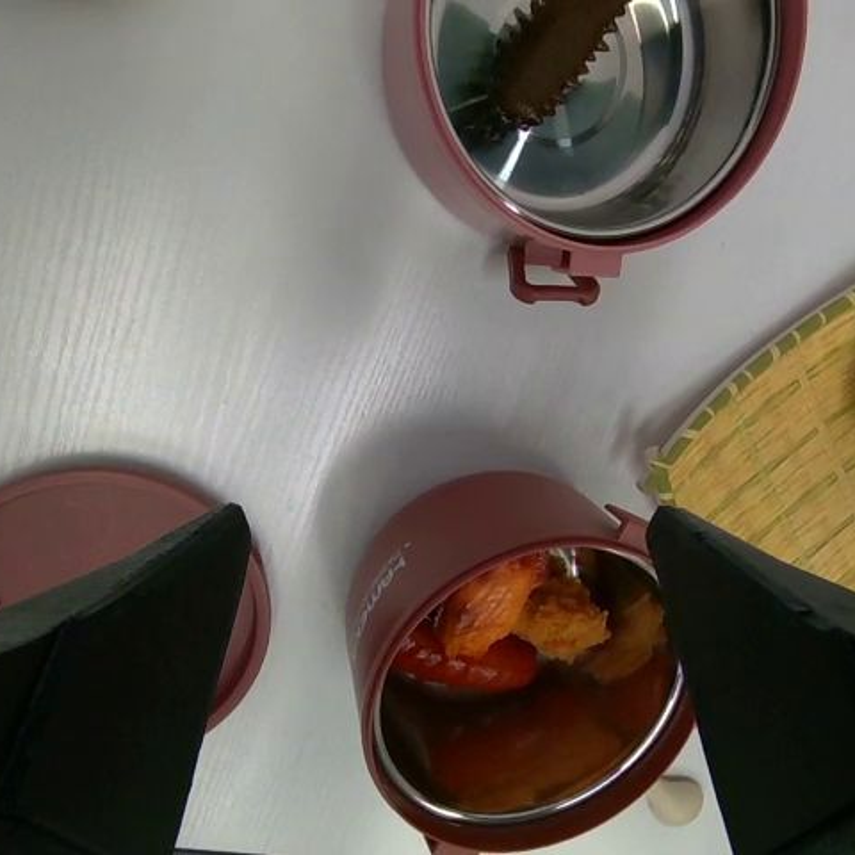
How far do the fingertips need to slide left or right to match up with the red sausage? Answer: Estimate: 2.4 centimeters right.
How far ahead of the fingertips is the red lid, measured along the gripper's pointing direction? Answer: 7.3 centimeters ahead.
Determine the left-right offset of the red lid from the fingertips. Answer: Should be 17.3 centimeters left.
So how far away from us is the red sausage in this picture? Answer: Looks like 34.2 centimeters.
